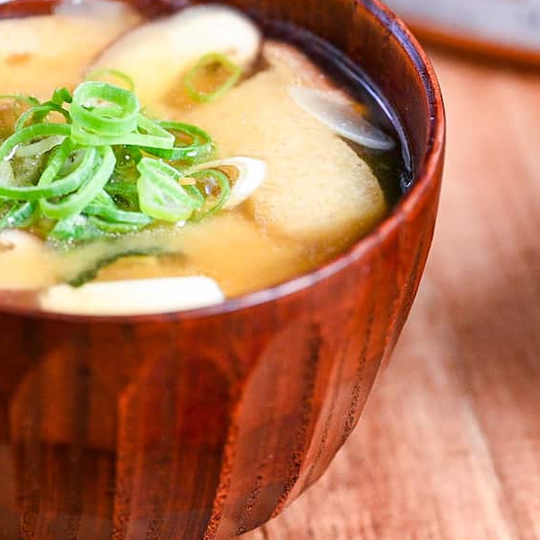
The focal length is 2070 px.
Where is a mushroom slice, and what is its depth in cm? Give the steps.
Position in the image: (131, 296)
Opposite edges: (39, 301), (220, 291)
Size in the image = √((220 − 39)² + (301 − 291)²) = 181 px
Real size ≈ 2.9 cm
Depth = focal length × real size / size in the image = 2070 × 2.9 / 181 = 33.2 cm
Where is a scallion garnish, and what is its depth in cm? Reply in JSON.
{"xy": [67, 165], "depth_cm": 36.8}
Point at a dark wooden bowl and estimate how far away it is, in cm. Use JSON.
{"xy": [131, 380], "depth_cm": 32.6}
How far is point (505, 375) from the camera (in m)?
0.440
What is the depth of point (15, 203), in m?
0.362
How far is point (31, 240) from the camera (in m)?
0.356
